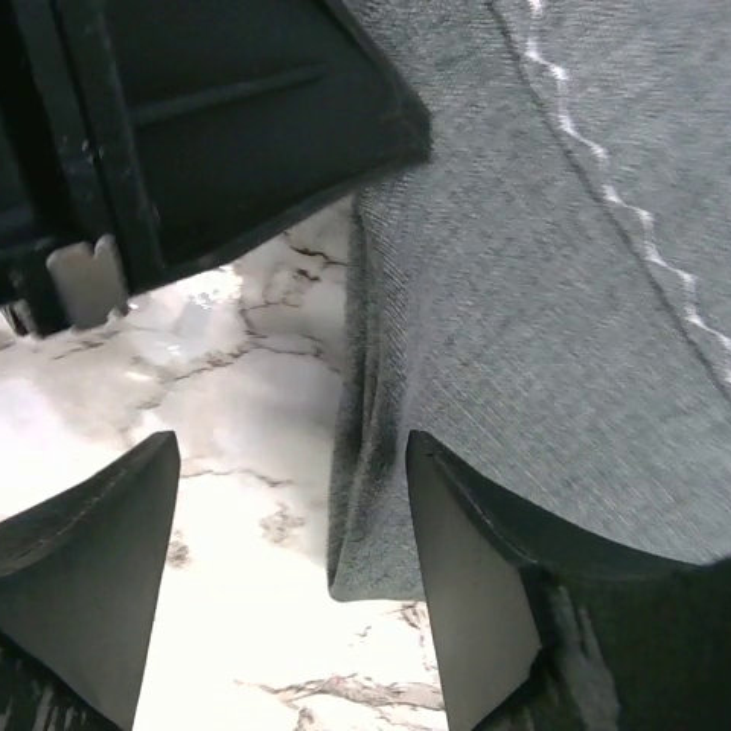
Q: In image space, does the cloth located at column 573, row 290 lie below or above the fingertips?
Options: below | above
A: above
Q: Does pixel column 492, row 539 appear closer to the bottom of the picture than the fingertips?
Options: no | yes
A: yes
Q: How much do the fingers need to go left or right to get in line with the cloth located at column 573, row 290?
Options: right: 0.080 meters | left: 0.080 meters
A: right: 0.080 meters
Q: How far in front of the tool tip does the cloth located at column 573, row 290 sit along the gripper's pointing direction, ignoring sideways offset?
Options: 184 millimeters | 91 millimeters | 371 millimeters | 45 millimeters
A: 45 millimeters
